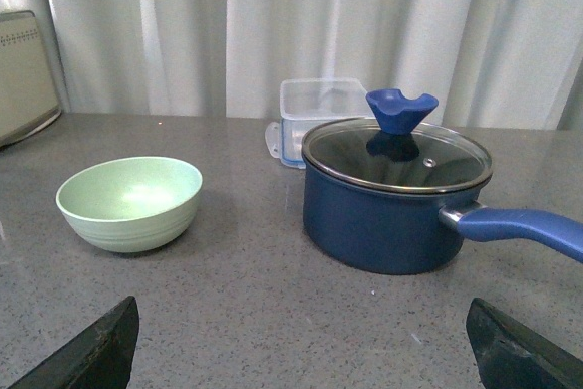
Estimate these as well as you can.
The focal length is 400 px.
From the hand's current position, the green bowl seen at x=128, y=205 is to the left.
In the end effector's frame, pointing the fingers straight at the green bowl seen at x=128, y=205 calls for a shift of 15.6 cm to the left and 13.9 cm down.
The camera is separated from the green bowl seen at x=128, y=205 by 44.0 cm.
